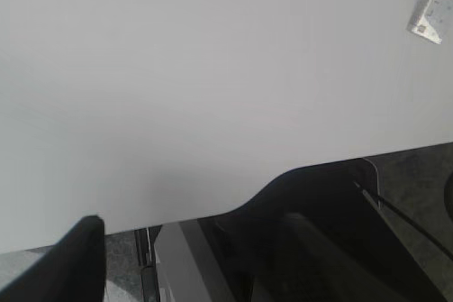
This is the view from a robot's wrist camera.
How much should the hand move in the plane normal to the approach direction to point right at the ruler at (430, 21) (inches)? right 7.0, up 1.2
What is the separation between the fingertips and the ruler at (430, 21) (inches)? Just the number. 11.7
